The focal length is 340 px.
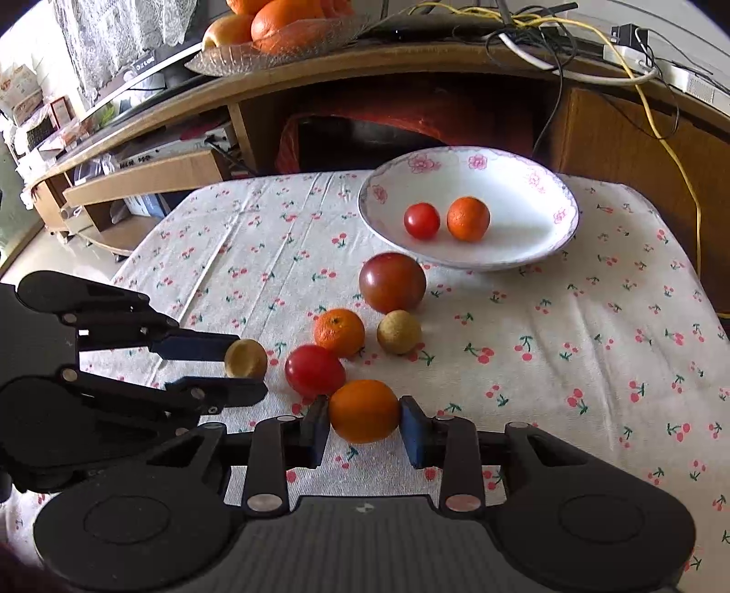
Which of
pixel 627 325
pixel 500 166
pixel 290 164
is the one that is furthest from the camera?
pixel 290 164

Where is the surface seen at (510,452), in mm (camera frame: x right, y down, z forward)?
(36, 33, 77)

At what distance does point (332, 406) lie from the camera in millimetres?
132

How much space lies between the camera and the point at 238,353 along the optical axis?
18.2 centimetres

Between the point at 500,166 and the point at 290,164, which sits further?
the point at 290,164

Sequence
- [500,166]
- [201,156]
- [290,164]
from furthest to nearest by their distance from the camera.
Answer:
[290,164]
[201,156]
[500,166]

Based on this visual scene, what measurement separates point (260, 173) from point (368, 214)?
267mm

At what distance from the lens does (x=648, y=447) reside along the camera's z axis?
0.133m

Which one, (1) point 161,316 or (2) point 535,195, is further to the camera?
(2) point 535,195

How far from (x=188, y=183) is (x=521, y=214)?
438 mm

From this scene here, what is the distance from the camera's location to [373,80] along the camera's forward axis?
408 mm

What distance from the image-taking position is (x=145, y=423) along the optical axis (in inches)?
4.19

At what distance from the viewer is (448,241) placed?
25.3cm

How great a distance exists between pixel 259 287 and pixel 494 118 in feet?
1.356

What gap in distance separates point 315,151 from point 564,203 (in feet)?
1.123

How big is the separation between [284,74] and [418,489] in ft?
1.296

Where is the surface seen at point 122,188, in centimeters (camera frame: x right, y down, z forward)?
(-47.2, -25.6, 48.4)

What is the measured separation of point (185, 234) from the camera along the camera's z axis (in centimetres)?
32.5

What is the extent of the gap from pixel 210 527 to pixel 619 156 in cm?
42.7

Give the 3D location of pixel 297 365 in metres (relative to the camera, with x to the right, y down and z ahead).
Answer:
(-0.039, 0.024, 0.180)

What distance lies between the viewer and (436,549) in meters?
0.045

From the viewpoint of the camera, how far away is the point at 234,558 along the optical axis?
4.1 centimetres

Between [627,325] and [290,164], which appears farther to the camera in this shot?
[290,164]
